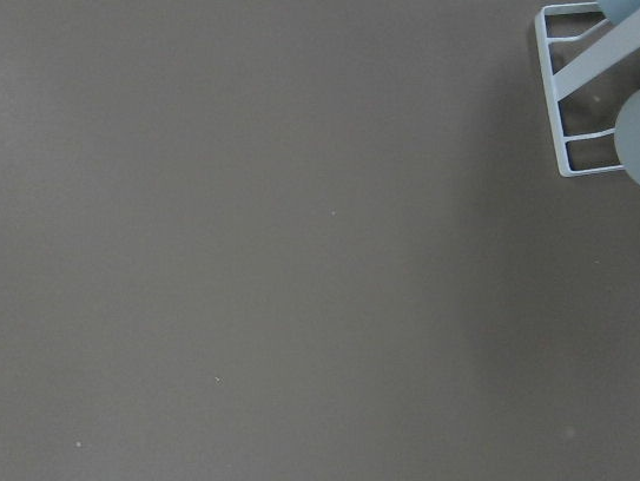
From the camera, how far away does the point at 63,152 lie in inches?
15.49

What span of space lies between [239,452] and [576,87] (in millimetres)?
341

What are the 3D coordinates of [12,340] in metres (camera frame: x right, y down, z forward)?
(-0.218, 0.071, 0.391)

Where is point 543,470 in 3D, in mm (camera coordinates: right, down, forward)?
(159, 163, 386)

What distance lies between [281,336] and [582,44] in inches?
11.92

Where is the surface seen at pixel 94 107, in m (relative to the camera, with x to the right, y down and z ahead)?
(-0.161, -0.095, 0.394)

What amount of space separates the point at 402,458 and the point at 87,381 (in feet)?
0.751

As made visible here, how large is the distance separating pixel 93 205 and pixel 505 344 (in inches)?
12.16

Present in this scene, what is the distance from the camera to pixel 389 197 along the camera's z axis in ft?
1.284

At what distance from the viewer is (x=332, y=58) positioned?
0.394 meters

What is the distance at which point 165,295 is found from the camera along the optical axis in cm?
39.1

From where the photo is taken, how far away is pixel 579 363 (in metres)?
0.388

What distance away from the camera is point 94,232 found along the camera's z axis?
0.392 m

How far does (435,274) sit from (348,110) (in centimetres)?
13.3

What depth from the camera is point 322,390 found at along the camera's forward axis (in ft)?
1.275

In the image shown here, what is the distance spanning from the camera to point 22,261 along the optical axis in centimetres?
39.2

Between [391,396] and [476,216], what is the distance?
142 millimetres

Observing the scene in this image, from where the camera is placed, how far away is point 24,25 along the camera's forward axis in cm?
39.5
